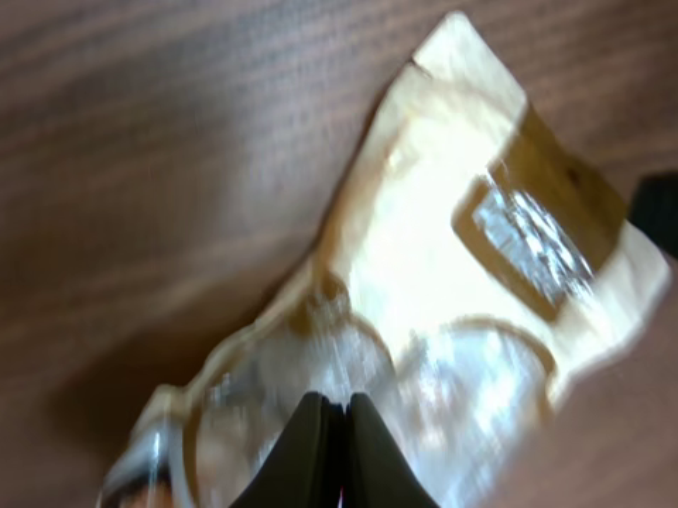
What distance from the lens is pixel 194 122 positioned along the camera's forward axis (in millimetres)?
148

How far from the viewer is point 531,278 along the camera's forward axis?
0.174 m

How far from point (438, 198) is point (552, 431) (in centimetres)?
14.5

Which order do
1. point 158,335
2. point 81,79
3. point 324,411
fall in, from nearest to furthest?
point 324,411 < point 81,79 < point 158,335

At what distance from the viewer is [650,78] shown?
7.47 inches

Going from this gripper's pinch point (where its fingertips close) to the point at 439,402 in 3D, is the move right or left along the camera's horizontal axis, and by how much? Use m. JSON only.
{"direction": "right", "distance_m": 0.040}

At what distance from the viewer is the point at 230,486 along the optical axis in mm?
144

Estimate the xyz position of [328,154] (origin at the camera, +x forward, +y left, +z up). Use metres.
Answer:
(0.162, 0.004, 0.035)

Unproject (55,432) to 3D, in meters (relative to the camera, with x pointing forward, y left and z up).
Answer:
(0.161, 0.101, -0.064)

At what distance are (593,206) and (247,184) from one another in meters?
0.140

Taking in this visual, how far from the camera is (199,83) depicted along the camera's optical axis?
146 millimetres

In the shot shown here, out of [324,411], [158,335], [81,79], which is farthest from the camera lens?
[158,335]

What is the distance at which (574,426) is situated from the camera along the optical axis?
8.98 inches

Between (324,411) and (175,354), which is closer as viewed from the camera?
(324,411)

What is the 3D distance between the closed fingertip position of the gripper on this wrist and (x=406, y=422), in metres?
0.079

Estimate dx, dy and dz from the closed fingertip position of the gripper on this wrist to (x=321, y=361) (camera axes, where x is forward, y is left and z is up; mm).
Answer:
(52, 3, -1)

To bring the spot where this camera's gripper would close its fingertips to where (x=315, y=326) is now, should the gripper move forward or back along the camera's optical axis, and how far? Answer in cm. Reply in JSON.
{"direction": "forward", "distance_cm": 5.2}

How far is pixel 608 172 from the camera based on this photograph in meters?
0.196

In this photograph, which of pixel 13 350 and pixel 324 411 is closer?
pixel 324 411

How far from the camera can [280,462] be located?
0.213 feet

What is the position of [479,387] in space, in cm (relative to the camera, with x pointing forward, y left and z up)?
(17.3, -5.3, -5.0)

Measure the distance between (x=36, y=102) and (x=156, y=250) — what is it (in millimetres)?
56

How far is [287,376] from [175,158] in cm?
7.9

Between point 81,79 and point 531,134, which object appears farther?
point 531,134

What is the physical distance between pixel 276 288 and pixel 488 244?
0.078 metres

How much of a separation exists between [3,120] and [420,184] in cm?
12.9

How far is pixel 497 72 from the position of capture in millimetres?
171
